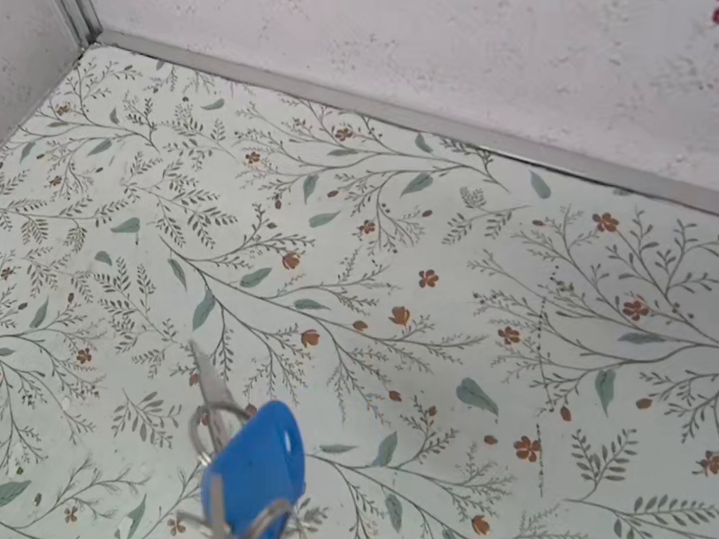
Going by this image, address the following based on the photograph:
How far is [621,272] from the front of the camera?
517 mm

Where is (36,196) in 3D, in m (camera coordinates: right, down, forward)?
(-0.351, -0.076, 0.588)

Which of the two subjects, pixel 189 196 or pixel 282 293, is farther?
pixel 189 196

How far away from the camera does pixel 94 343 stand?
1.627 ft

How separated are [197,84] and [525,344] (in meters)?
0.433

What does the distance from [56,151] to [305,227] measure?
313 mm

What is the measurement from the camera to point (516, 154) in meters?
0.583

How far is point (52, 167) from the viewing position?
0.607 m

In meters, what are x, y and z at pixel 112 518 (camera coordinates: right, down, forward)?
(-0.188, 0.178, 0.421)

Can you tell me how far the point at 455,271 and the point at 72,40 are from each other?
0.602 meters

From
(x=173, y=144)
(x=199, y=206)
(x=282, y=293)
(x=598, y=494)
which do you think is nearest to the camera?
(x=598, y=494)

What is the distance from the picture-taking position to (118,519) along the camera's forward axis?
1.380ft

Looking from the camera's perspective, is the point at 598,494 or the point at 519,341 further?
the point at 519,341

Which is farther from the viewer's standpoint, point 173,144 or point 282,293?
point 173,144

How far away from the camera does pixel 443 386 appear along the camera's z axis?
47.2 centimetres

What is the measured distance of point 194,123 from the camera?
63.0 centimetres

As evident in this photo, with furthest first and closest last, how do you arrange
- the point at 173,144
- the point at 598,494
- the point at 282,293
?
1. the point at 173,144
2. the point at 282,293
3. the point at 598,494

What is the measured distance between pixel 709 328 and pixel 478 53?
27.4cm

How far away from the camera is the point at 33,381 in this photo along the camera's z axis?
0.479 meters

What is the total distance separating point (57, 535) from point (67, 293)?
209 mm

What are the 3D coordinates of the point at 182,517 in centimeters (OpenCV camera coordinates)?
(-13.1, 17.2, 42.1)

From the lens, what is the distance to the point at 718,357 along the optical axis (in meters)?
0.480

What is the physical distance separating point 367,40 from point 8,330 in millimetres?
440
